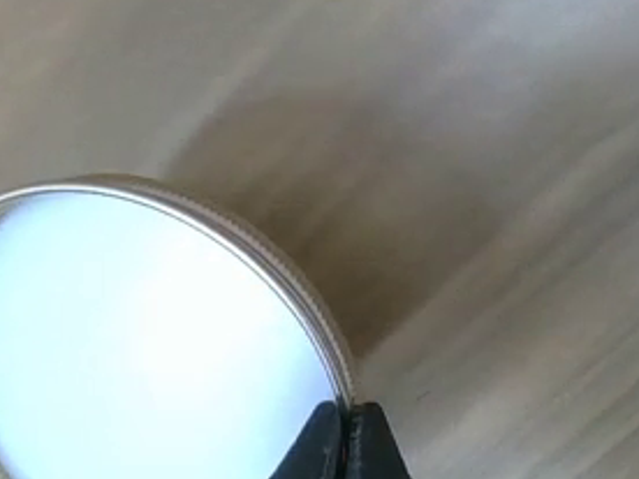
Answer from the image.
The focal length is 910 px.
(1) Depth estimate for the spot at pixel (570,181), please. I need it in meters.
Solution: 0.186 m or so.
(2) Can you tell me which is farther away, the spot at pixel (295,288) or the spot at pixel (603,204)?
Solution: The spot at pixel (603,204), I'd say.
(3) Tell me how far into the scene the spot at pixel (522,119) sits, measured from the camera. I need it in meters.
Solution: The spot at pixel (522,119) sits about 0.187 m away.
